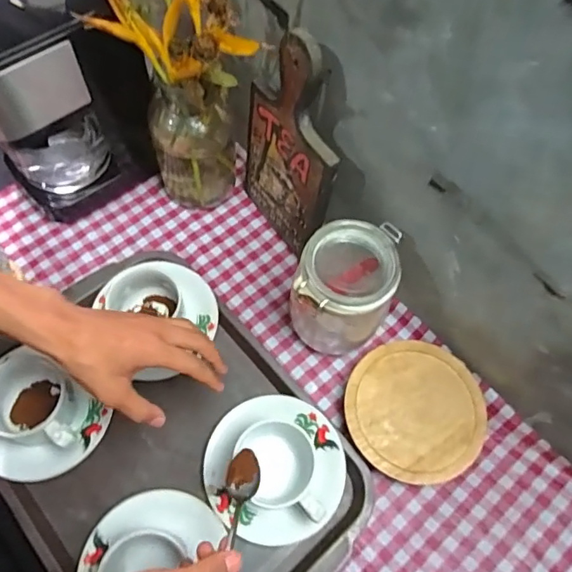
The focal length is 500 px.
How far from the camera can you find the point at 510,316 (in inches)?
18.40

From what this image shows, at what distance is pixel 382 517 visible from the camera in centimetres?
52.6

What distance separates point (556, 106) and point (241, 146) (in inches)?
18.57

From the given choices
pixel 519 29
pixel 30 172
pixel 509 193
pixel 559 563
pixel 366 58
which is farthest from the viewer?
pixel 30 172

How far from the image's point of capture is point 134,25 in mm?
466

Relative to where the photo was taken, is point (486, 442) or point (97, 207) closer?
point (486, 442)

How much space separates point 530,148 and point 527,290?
0.14m

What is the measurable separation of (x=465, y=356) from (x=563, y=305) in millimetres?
174

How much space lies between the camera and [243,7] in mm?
510

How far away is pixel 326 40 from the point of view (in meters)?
0.44

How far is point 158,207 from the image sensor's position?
2.214 ft

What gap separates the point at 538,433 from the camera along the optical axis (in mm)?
532

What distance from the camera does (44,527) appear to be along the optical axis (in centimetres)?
49.7

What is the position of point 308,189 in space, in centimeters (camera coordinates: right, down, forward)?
(2.4, -10.4, 53.5)

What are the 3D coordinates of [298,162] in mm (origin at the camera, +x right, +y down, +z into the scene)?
(13, -131, 526)

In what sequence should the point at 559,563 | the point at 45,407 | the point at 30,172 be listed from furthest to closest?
the point at 30,172 → the point at 45,407 → the point at 559,563

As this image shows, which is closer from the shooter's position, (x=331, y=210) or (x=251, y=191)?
(x=331, y=210)

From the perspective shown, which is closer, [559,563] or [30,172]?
[559,563]

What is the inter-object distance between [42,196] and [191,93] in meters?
0.27

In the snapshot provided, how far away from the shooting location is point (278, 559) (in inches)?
19.86

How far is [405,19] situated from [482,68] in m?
0.07

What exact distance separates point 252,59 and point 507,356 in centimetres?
42.1

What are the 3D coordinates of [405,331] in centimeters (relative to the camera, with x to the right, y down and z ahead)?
(14.9, 5.6, 61.7)
